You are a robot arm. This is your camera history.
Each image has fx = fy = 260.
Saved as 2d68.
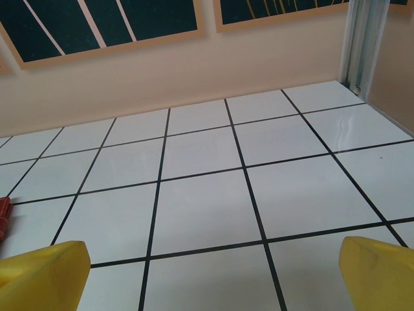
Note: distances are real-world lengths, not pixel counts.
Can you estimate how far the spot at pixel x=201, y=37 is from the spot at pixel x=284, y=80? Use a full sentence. Measured in 3D, the distance from the spot at pixel x=284, y=80 to the spot at pixel x=201, y=37 is 173mm.
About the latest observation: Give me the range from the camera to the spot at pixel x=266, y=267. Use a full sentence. By my estimate, the spot at pixel x=266, y=267 is 195mm from the camera.
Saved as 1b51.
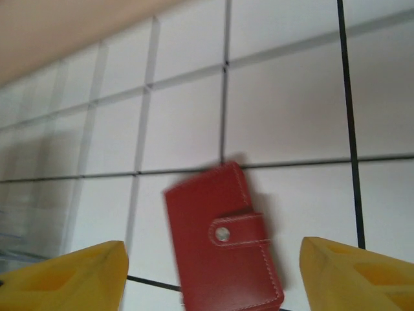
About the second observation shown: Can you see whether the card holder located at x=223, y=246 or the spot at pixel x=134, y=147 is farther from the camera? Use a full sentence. From the camera's viewpoint, the farther of the card holder located at x=223, y=246 and the spot at pixel x=134, y=147 is the spot at pixel x=134, y=147.
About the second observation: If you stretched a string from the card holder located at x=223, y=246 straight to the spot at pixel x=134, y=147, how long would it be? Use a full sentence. The segment joining the card holder located at x=223, y=246 and the spot at pixel x=134, y=147 has a length of 153mm.
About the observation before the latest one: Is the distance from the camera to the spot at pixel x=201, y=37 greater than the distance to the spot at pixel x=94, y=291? Yes.
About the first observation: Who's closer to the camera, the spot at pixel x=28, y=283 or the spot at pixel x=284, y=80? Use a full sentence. Between the spot at pixel x=28, y=283 and the spot at pixel x=284, y=80, the lens is nearest to the spot at pixel x=28, y=283.
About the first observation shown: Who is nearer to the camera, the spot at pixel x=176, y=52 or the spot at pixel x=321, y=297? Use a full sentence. Between the spot at pixel x=321, y=297 and the spot at pixel x=176, y=52, the nearer to the camera turns out to be the spot at pixel x=321, y=297.
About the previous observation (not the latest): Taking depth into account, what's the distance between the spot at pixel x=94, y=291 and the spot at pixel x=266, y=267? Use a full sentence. In the real scene, the spot at pixel x=94, y=291 and the spot at pixel x=266, y=267 are separated by 138mm, point to point.
